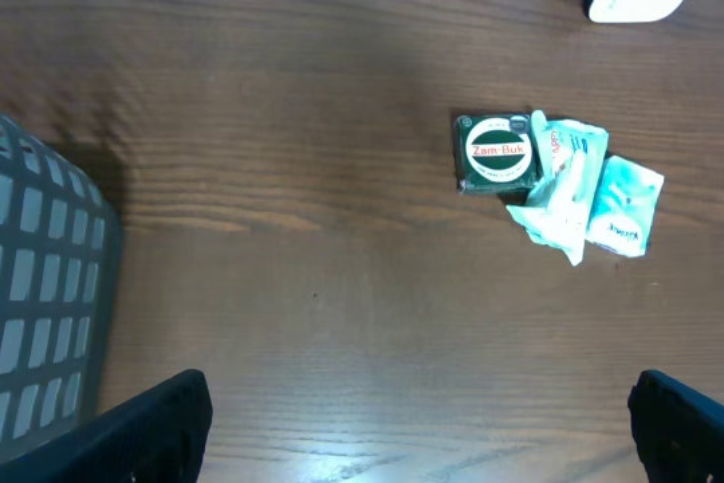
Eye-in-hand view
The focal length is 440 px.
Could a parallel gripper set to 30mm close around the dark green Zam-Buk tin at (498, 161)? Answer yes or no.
no

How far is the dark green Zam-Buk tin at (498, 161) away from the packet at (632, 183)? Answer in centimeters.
11.5cm

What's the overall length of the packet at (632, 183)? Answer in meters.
0.078m

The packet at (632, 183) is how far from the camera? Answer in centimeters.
36.5cm

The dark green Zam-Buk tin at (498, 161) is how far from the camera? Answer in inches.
14.2in

